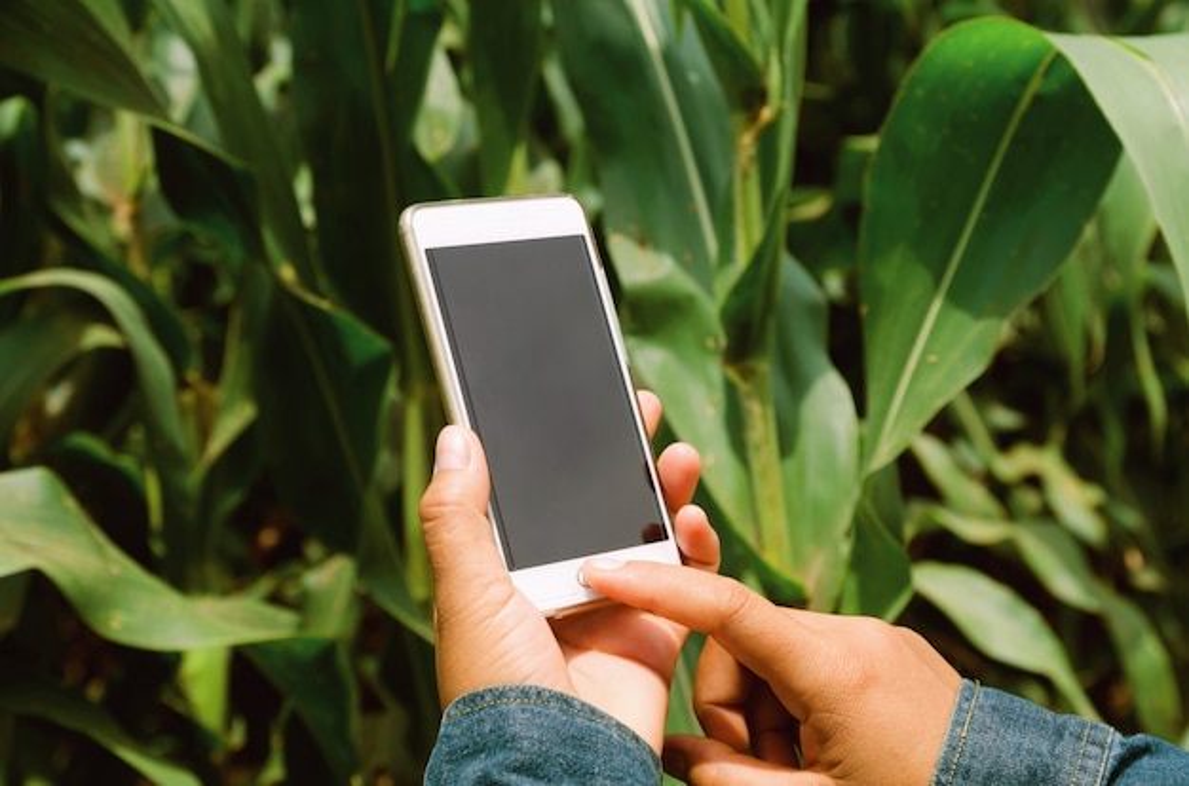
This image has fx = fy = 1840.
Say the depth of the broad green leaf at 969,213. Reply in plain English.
Somewhere near 75.7 cm.

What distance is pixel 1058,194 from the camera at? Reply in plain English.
I'd say 74.4 cm.

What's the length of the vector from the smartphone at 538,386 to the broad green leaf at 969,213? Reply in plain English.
Roughly 21.9 cm.

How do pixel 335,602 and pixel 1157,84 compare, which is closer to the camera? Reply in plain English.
Pixel 1157,84, by the look of it.

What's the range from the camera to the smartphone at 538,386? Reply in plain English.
Maybe 64.3 cm.

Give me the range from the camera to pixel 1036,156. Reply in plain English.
The camera is 74.7 cm from pixel 1036,156.

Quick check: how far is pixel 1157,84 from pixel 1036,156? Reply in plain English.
Best guess: 9.5 cm.

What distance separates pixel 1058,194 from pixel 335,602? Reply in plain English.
Best guess: 37.8 cm.

